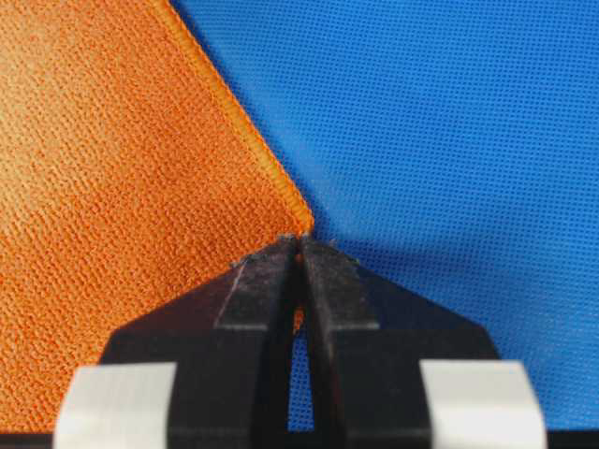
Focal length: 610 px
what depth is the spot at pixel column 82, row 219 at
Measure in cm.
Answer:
16.0 centimetres
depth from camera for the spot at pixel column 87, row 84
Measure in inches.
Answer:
6.5 inches
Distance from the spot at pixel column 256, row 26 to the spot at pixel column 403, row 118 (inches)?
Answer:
1.9 inches
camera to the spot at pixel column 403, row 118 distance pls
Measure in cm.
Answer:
16.0 centimetres
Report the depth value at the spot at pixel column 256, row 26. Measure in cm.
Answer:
16.6 centimetres
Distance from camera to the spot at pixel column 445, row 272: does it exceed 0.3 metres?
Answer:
No
